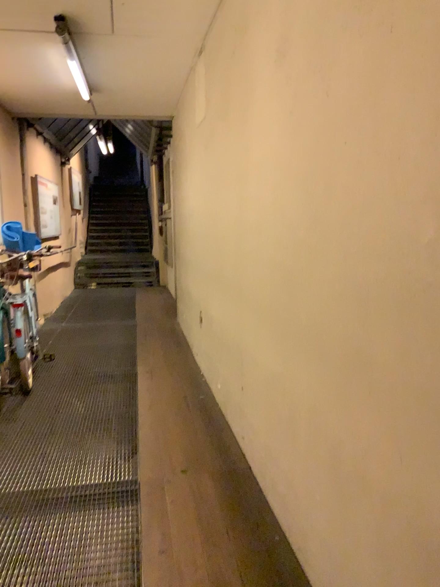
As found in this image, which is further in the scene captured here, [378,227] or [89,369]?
[89,369]

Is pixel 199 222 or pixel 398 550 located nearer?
pixel 398 550

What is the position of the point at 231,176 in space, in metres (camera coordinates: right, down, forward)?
(0.07, -0.64, 2.82)

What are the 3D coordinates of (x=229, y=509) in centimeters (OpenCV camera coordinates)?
(5, 103, 225)

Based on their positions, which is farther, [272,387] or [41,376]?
[41,376]

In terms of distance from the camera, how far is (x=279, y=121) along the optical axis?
1918 mm

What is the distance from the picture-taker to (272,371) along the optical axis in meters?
2.09

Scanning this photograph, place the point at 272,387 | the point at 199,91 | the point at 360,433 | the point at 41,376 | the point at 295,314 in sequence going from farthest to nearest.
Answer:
the point at 41,376 → the point at 199,91 → the point at 272,387 → the point at 295,314 → the point at 360,433

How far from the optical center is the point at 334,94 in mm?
1427

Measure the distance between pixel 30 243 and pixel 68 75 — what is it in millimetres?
1701

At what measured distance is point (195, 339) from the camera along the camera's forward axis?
4.52 meters

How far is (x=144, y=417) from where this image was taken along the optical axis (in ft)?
11.1

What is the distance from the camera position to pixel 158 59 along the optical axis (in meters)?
3.71

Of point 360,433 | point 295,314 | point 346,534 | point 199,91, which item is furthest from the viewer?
point 199,91

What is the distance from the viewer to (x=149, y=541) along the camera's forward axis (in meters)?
2.05

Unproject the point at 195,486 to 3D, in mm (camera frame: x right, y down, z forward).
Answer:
(-123, 1006, 2465)

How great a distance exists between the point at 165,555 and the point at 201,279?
2233 millimetres

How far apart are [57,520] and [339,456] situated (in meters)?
1.43

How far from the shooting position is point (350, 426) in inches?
54.6

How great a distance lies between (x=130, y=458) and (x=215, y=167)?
1922 mm

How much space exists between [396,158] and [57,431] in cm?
285

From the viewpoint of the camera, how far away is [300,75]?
1.69 m

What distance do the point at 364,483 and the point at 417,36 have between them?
109cm
